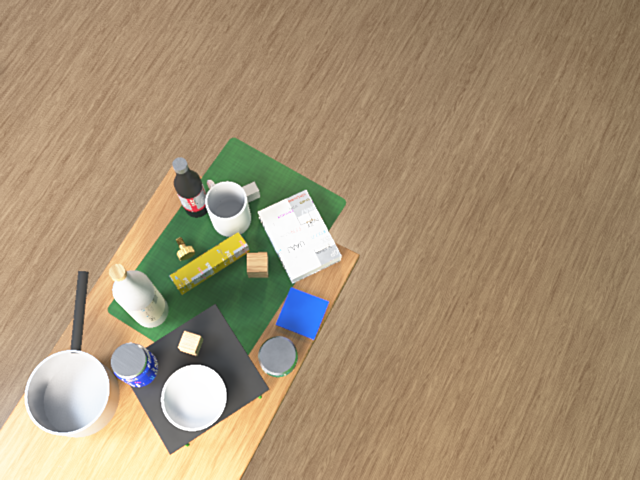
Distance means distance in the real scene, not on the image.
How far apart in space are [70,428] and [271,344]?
460 millimetres

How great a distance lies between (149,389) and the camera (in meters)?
1.464

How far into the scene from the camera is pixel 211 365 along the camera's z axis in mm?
1480

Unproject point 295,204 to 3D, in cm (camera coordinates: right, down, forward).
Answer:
(-5.6, -8.2, 171.8)

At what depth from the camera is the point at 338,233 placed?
2.732m

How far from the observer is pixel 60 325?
261.9 cm

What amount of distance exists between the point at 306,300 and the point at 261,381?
263mm

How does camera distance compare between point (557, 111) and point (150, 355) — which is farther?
point (557, 111)

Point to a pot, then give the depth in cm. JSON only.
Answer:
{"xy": [73, 384], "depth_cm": 161.3}

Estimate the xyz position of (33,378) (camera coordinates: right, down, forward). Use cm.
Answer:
(-59.1, 28.5, 153.7)

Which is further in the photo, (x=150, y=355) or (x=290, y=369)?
(x=290, y=369)

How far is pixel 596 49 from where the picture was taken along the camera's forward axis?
299.2 cm

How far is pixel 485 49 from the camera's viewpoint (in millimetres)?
2993

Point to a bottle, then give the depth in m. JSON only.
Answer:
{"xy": [189, 189], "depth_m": 1.603}

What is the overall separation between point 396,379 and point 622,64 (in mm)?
1563

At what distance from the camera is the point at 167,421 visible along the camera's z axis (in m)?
1.444

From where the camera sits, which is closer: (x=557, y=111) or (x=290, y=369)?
(x=290, y=369)

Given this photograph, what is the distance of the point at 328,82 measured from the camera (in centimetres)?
294.3

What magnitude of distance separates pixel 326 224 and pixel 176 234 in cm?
34.9
